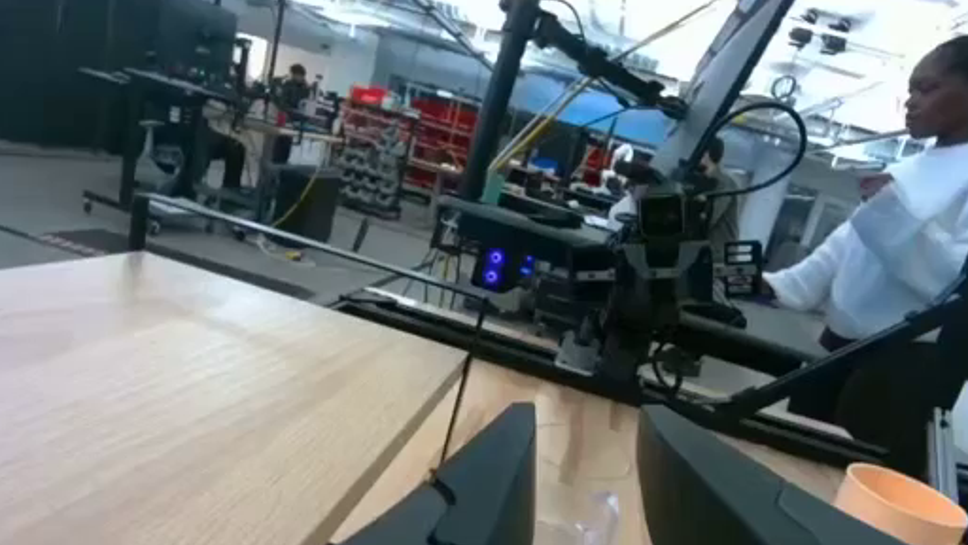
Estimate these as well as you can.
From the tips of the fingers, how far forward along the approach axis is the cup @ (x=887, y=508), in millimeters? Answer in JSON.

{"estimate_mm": 268}

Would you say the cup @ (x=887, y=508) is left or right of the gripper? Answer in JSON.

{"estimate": "right"}

